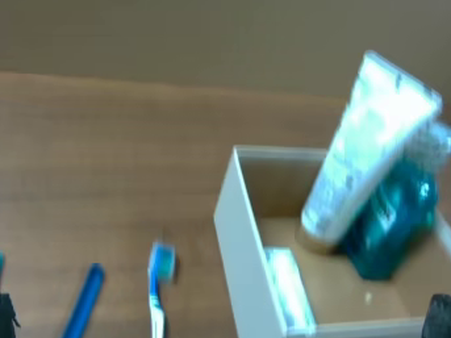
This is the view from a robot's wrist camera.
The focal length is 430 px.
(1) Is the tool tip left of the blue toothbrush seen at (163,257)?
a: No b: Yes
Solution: a
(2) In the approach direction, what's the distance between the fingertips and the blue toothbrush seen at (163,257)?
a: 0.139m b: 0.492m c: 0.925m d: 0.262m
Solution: d
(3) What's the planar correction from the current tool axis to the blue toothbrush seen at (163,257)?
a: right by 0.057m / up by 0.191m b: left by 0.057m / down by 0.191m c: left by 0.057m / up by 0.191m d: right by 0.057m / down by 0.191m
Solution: b
